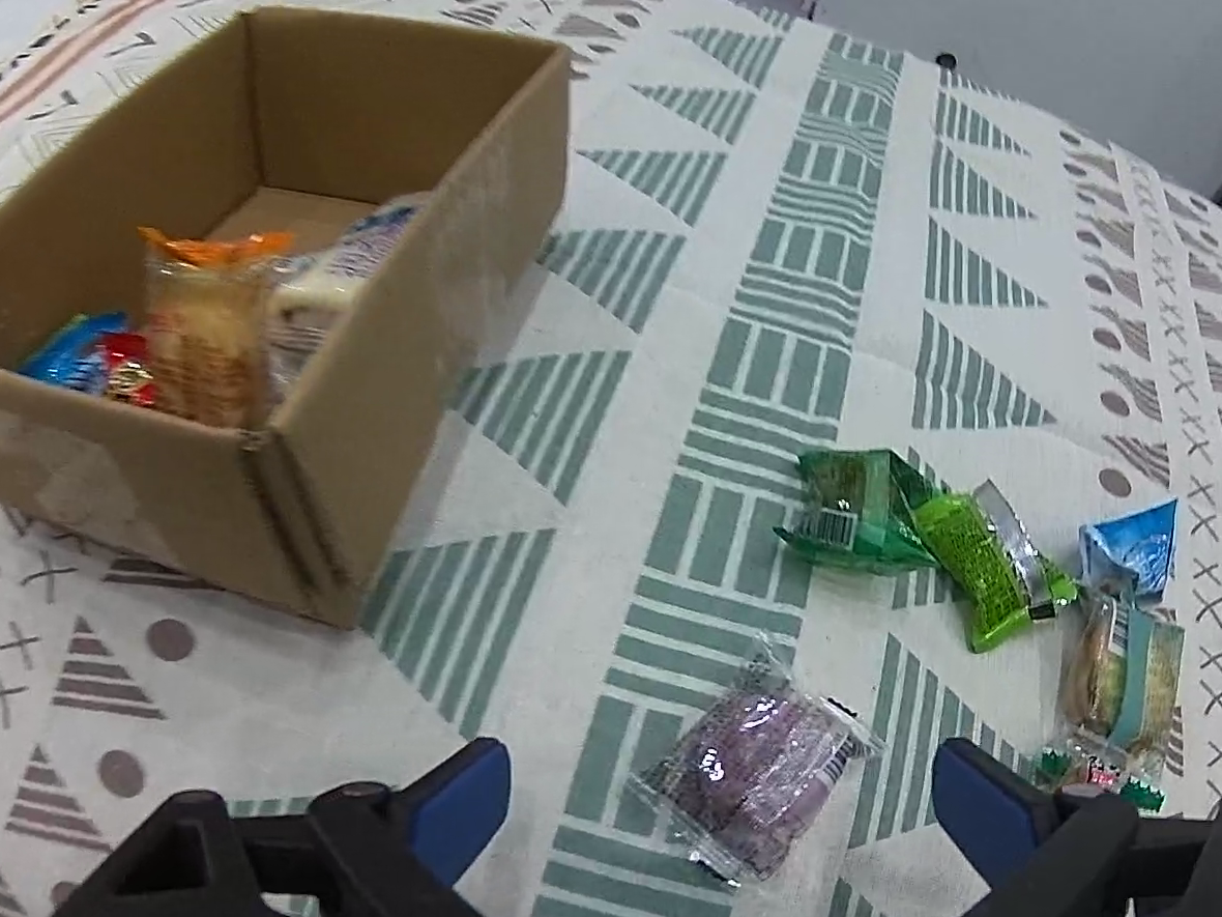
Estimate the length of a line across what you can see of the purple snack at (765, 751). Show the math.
Actual size ≈ 5.7 cm
Edge pixels: (686, 843), (815, 695)
Size in pixels = √((815 − 686)² + (843 − 695)²) = 196 px
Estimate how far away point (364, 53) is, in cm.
22.7
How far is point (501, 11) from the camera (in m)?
0.41
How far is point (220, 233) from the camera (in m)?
0.26
